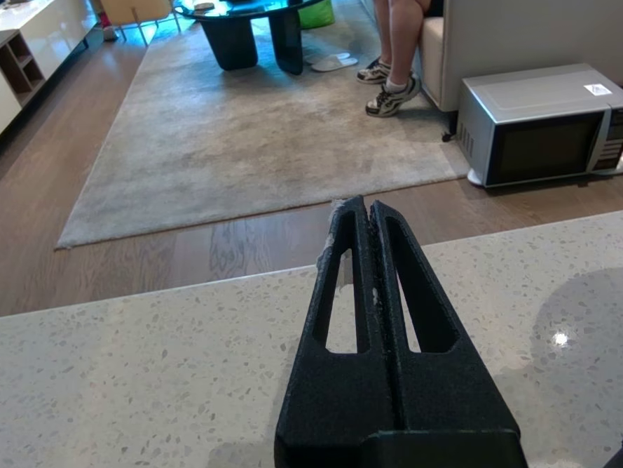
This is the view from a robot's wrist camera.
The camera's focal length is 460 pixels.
Prompt: Between point [608, 334] and point [87, 145], which is further from where the shot was taken?
Response: point [87, 145]

Prompt: How far back is point [360, 29] relative to point [530, 316], as seen by the camera, in metres?
Response: approx. 2.84 m

Prompt: Which is nearer in depth, point [230, 36] or point [336, 19]?
Response: point [230, 36]

Prompt: How much distance separates the camera from point [214, 274], in metres?
Response: approx. 1.51 m

